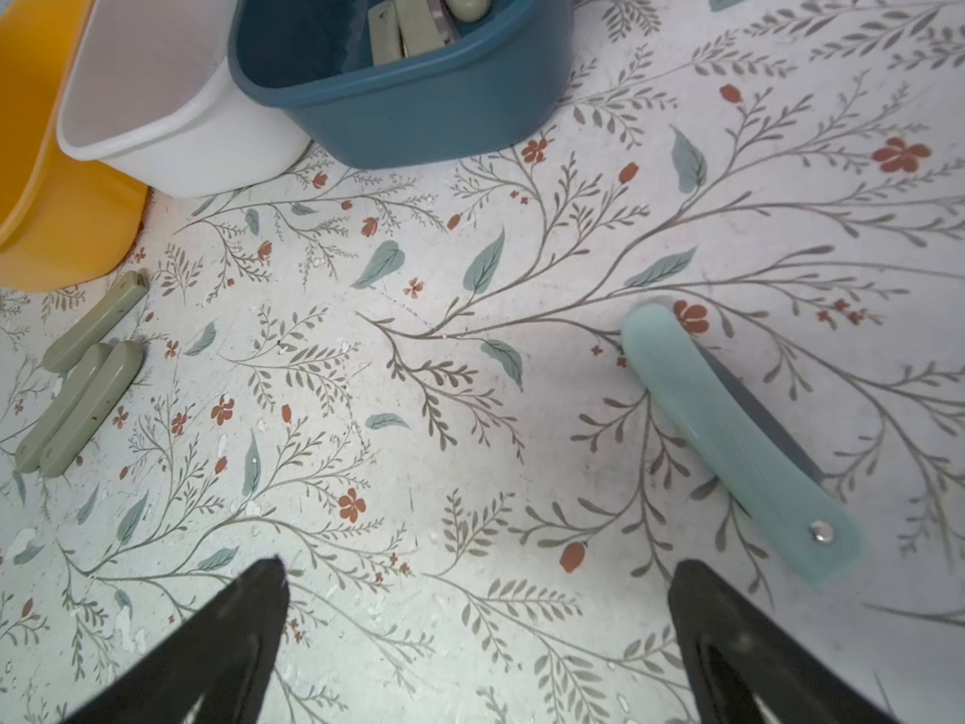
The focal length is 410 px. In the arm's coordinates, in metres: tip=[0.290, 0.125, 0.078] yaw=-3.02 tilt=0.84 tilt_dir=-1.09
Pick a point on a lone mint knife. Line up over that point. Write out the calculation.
Lone mint knife: pixel (737, 440)
Where the gripper would land: (546, 550)
Offset right in the image ≈ 0.069 m
Offset up in the image ≈ 0.037 m
Image right, in the arm's axes = (cos(yaw), sin(yaw)) = (cos(-3.02), sin(-3.02)) = (-0.993, -0.121)
Image up, in the arm's axes = (-sin(yaw), cos(yaw)) = (0.121, -0.993)
Move = offset right × image right + offset up × image up = 0.069 × (-0.993, -0.121) + 0.037 × (0.121, -0.993) = (-0.064, -0.045) m
Target = tip + move = (0.290, 0.125) + (-0.064, -0.045) = (0.226, 0.080) m
Distance to move = √((-0.064)² + (-0.045)²) = 0.078 m
Already lined up (within 0.02 m)? 0.078 ≥ 0.02, so no
